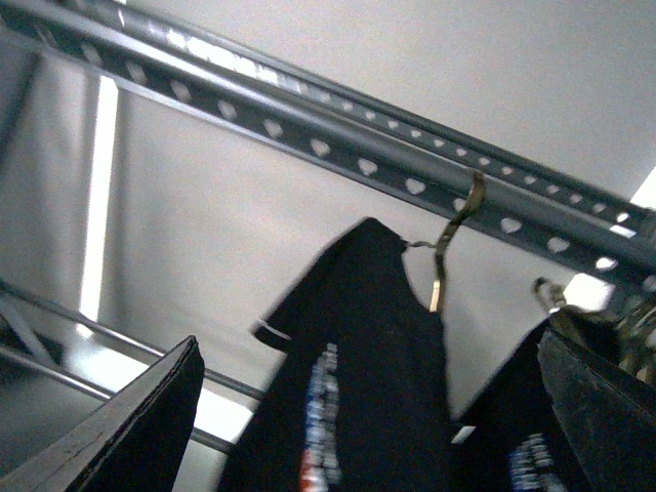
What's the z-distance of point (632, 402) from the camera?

It's about 7.4 centimeters away.

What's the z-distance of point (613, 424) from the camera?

It's about 7.8 centimeters away.

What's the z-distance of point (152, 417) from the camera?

It's about 7.6 centimeters away.

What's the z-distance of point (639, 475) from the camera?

It's about 7.3 centimeters away.

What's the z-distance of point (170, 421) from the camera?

It's about 8.3 centimeters away.

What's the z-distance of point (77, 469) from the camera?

It's about 6.1 centimeters away.

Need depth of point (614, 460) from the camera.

Roughly 7.8 centimeters from the viewpoint.

